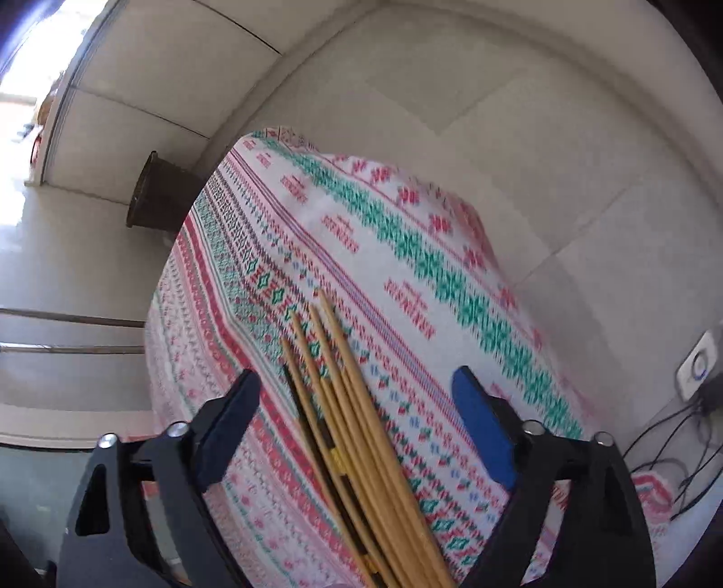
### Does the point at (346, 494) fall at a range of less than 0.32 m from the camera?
yes

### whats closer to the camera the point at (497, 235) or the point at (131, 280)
the point at (497, 235)

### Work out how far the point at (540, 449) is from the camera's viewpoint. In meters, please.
roughly 0.06 m

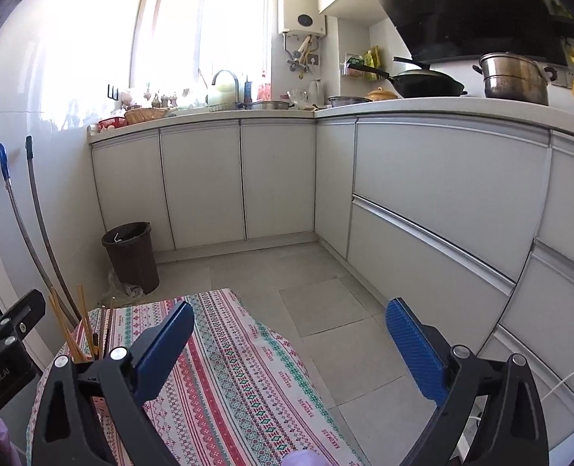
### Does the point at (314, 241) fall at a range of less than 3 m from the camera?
yes

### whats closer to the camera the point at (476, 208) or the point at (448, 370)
the point at (448, 370)

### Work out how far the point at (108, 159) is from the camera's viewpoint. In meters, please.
roughly 0.91 m

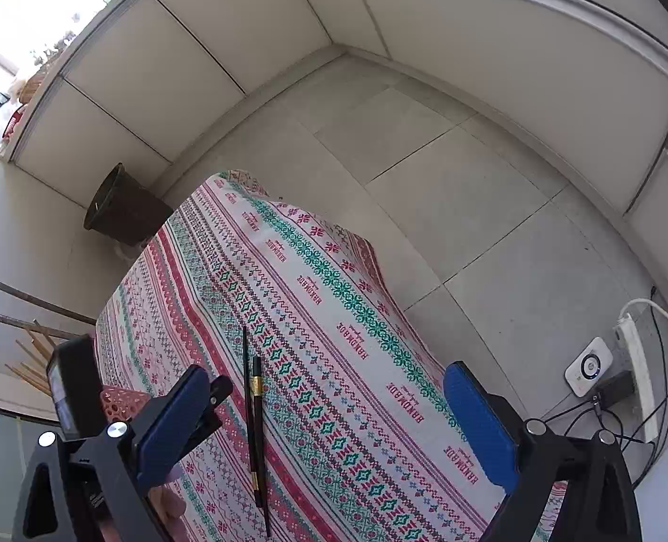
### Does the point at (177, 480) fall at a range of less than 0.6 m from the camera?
yes

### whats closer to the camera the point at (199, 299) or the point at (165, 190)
the point at (199, 299)

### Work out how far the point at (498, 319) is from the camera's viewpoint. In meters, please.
roughly 0.43 m

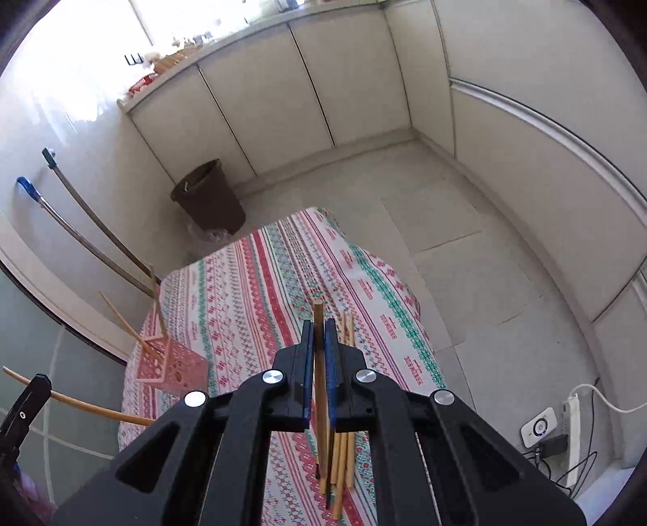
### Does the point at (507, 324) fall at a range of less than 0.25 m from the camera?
no

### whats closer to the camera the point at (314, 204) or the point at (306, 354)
the point at (306, 354)

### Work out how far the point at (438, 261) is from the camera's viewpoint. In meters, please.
roughly 0.65 m

